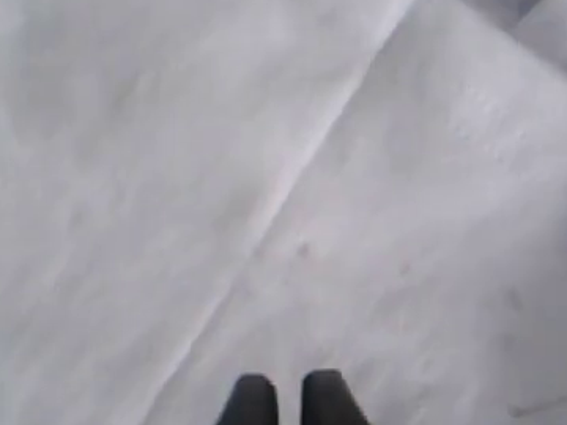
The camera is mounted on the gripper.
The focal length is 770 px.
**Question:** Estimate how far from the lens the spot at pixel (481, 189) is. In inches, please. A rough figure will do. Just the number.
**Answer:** 7

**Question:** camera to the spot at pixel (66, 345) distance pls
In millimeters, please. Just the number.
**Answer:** 179

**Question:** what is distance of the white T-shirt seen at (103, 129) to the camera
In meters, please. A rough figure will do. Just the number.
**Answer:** 0.17

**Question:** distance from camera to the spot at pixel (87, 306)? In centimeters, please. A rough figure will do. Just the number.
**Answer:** 18

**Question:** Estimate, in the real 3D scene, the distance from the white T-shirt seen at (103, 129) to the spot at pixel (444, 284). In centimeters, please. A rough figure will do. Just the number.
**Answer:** 8

